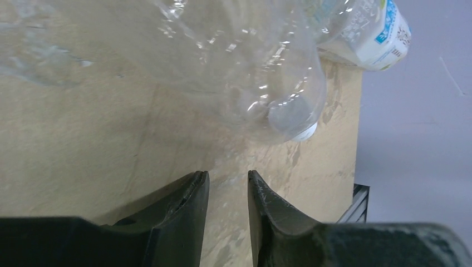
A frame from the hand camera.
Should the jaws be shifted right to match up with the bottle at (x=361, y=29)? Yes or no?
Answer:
Yes
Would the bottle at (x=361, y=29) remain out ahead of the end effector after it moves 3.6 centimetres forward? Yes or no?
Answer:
Yes
